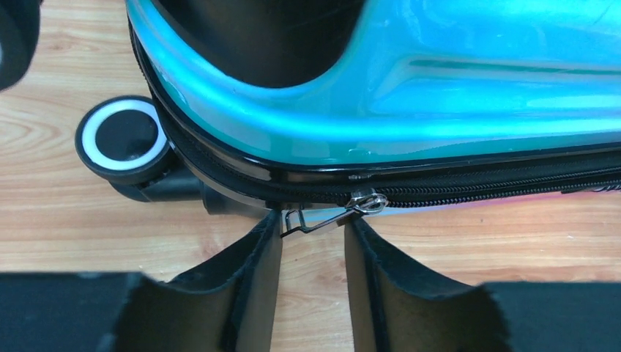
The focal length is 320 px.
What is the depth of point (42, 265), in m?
0.194
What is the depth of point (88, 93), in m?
0.232
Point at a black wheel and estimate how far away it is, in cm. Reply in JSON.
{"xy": [126, 153], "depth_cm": 17.6}
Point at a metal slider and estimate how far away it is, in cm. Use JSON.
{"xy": [367, 203], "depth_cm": 11.3}
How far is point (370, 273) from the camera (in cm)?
8.3
